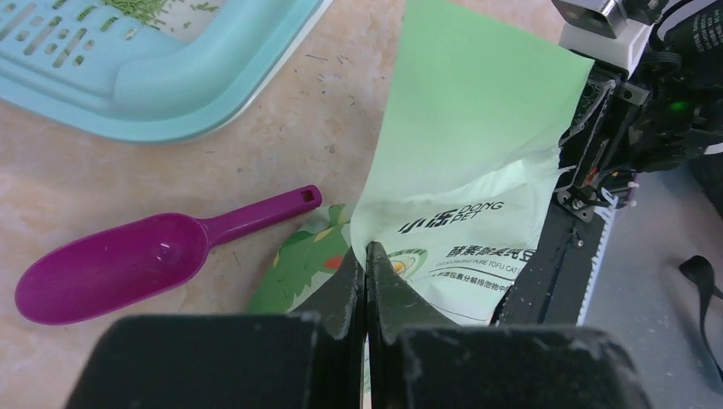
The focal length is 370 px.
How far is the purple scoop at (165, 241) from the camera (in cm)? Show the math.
Actual span: about 5.7 cm
Edges: (156, 215), (181, 283)
Span in the image = sqrt((181 - 156)^2 + (283 - 215)^2) = 72 px
Distance from the camera = focal length * actual span / span in the image = 370 * 5.7 / 72 = 29.3 cm
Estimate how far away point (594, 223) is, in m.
0.515
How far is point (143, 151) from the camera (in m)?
0.322
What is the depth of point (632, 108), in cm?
26.5
